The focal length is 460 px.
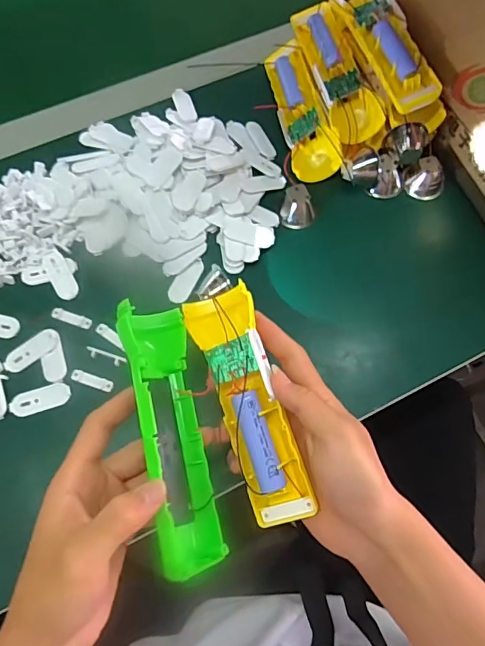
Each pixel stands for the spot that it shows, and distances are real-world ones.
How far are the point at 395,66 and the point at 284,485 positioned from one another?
0.39 metres

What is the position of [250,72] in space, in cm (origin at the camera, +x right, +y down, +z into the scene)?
(0.9, -28.7, 53.0)

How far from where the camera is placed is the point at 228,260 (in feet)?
1.44

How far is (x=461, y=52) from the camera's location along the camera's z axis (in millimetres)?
415

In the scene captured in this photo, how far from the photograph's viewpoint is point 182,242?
0.45 meters

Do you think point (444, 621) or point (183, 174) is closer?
point (444, 621)

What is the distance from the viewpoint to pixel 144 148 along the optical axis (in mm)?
463

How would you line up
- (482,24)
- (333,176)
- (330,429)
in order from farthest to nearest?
1. (333,176)
2. (482,24)
3. (330,429)

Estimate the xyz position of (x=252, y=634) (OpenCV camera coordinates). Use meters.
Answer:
(0.009, 0.294, 0.437)

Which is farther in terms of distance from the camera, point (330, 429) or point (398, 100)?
point (398, 100)

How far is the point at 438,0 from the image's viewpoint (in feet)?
1.37

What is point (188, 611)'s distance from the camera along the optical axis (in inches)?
19.14

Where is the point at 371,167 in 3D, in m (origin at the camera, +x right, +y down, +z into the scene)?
(0.126, -0.152, 0.452)

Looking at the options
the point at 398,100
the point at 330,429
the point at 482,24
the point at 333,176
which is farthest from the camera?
the point at 333,176

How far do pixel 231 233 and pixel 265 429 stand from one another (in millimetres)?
210

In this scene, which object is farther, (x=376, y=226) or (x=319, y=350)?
(x=376, y=226)

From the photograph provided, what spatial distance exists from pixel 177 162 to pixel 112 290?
0.14m

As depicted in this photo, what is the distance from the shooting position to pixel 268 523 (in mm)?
309

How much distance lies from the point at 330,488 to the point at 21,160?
16.96 inches

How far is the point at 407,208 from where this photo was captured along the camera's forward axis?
0.50 metres

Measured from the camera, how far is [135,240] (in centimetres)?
44.9

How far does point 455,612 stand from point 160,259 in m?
0.35

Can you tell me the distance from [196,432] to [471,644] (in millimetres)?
214
